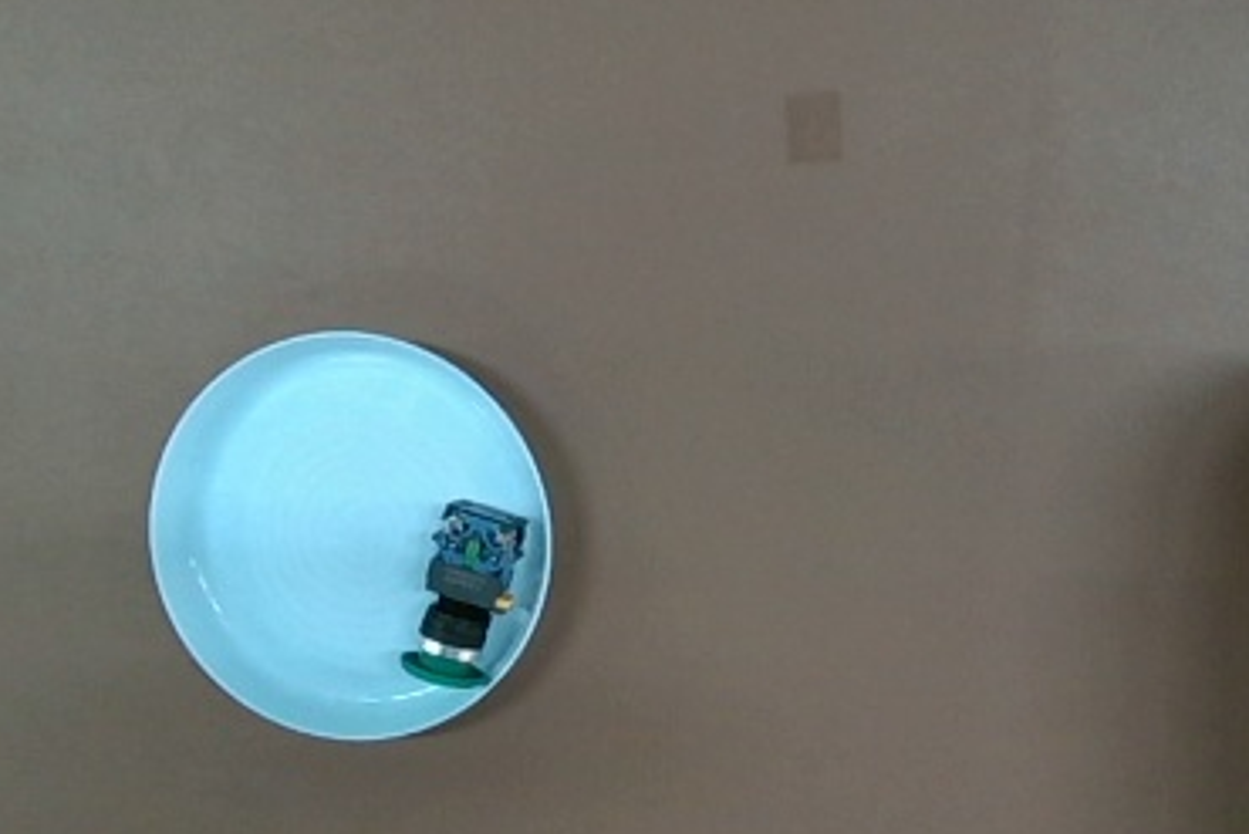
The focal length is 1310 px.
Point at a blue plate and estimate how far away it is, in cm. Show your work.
Position in the image: (315, 464)
Edge pixels: (349, 332), (349, 737)
Span in the image = 737 - 332 = 405 px
Actual span ≈ 18.4 cm
Depth = focal length * actual span / span in the image = 1310 * 18.4 / 405 = 59.5 cm
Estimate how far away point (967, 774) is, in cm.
59.1
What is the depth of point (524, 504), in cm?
59.1
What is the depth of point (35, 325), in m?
0.608
